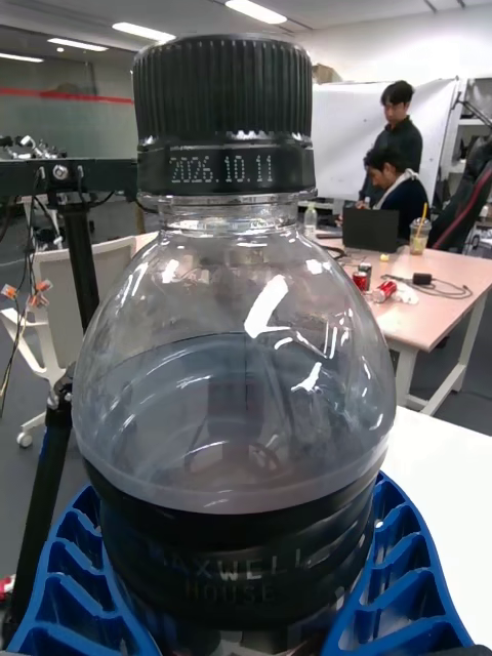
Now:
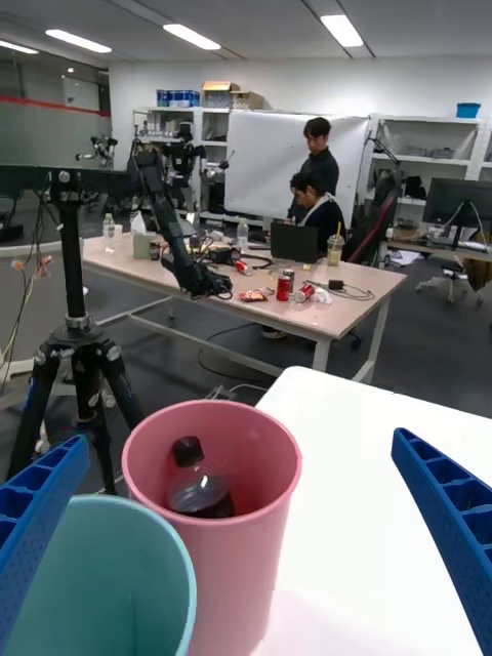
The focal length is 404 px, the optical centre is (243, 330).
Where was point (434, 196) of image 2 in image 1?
out of view
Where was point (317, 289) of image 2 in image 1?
[399, 286]
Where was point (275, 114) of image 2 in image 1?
[345, 86]
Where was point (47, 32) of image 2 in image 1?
[114, 26]
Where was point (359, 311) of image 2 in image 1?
[453, 313]
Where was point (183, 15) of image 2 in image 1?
out of view
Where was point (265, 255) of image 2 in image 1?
[336, 245]
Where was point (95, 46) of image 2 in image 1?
[160, 35]
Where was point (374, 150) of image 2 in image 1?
[462, 115]
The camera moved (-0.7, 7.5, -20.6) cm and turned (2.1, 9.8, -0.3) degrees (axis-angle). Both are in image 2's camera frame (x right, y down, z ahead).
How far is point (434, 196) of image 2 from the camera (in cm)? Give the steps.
Same point in image 1: out of view, so can't triangulate
Depth by eye ≈ 331.3 cm
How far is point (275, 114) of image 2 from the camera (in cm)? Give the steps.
Same point in image 1: (345, 86)
Lens distortion: small
Without the rotation = (345, 86) rotated by (-2.1, -9.8, 0.3) degrees = (274, 112)
Shift in y = 112 - 114 = -2 px, too small to triangulate
Depth by eye ≈ 579.8 cm
